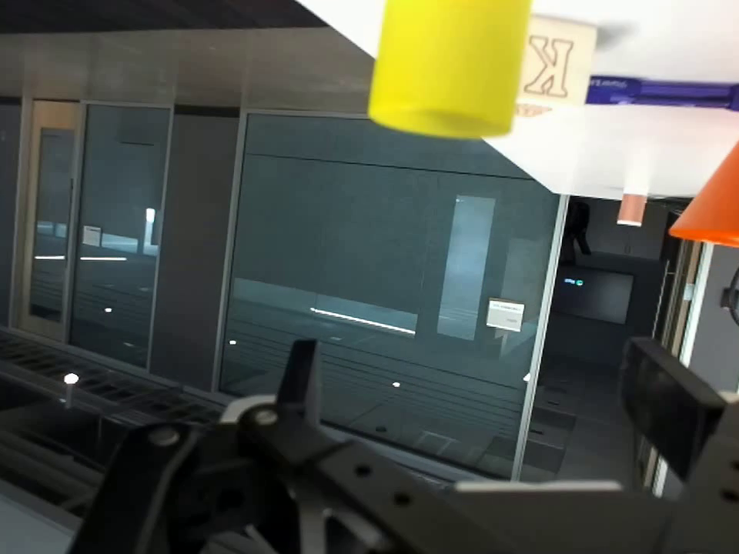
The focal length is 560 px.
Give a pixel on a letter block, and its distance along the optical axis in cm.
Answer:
[559,61], 20.5 cm

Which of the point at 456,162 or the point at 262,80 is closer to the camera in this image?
the point at 262,80

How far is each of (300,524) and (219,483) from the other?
0.021 metres

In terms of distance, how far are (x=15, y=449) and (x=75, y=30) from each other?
2.564 m

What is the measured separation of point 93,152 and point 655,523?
4.657m

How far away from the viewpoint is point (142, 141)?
158.03 inches

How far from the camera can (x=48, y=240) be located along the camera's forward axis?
4.404 metres

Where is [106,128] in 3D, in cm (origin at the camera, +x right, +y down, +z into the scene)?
(-189.4, -107.3, 407.6)

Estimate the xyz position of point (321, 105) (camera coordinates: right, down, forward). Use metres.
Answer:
(-0.286, -1.018, 3.364)

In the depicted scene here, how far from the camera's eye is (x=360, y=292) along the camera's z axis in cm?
379.6

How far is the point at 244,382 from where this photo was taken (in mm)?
4217

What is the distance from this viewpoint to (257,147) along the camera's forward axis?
3780 mm

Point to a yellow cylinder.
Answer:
[451,65]

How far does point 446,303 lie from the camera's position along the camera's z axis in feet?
11.898

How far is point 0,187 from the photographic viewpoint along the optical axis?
4.321m

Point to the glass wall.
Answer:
(370, 253)

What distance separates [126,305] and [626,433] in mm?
3830

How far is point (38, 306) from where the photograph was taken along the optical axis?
4580 mm

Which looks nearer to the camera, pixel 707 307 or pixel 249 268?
pixel 707 307

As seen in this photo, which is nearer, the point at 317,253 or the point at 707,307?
the point at 707,307
